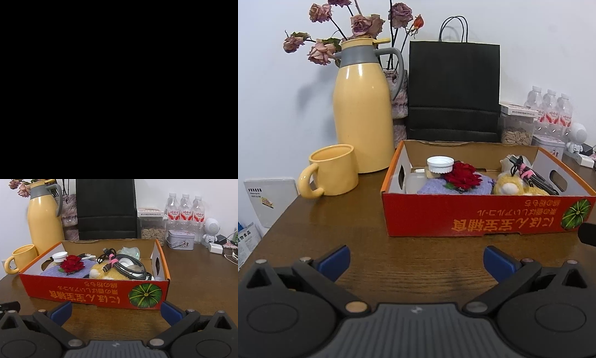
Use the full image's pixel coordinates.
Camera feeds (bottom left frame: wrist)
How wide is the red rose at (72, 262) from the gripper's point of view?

About 5.2 cm.

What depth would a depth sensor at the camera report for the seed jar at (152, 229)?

It's 52.7 cm away.

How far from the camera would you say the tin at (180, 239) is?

It's roughly 50.3 cm from the lens.

